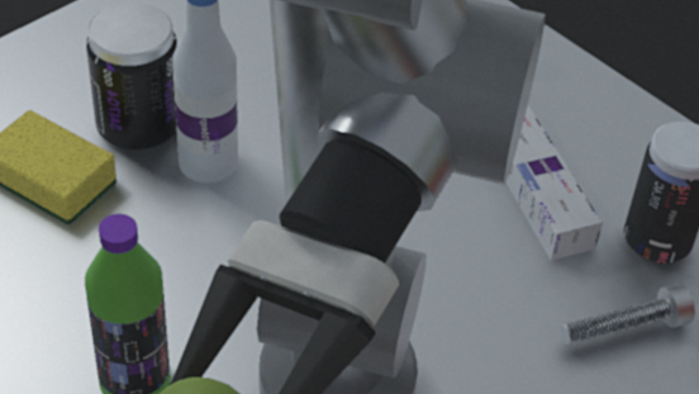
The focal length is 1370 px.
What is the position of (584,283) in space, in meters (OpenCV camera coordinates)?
(0.224, 0.082, 1.308)

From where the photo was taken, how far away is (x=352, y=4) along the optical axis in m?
0.73

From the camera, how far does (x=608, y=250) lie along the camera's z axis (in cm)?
133.8

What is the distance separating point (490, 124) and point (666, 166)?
510 mm

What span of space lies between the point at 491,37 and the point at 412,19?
0.07 metres

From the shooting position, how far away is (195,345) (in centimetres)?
78.1

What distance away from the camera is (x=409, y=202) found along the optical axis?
78.3 cm

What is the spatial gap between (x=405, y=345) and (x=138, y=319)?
0.22m

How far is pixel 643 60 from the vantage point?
8.511 ft

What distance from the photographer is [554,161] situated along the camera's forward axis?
4.467 ft

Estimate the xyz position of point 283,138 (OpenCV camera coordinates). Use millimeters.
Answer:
(-44, -39, 913)

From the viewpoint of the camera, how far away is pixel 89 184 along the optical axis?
4.344 ft

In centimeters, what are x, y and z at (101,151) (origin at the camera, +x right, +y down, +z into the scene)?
(-24.1, -4.5, 134.3)

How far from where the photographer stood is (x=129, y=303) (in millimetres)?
1089

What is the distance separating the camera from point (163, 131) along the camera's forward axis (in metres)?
1.39
